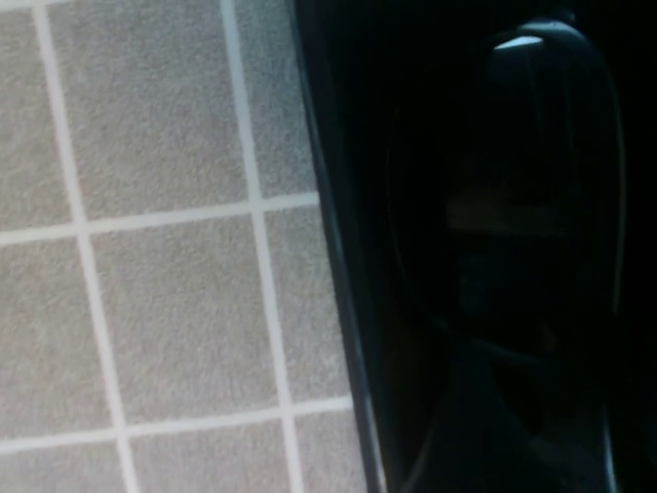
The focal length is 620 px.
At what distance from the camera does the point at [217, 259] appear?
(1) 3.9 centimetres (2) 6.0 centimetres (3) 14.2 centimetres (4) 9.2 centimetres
3
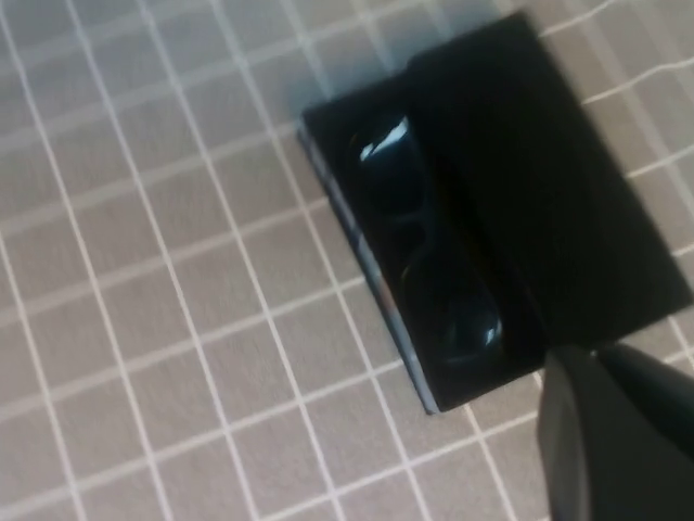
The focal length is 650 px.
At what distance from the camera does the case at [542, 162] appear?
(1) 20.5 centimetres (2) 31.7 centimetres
2
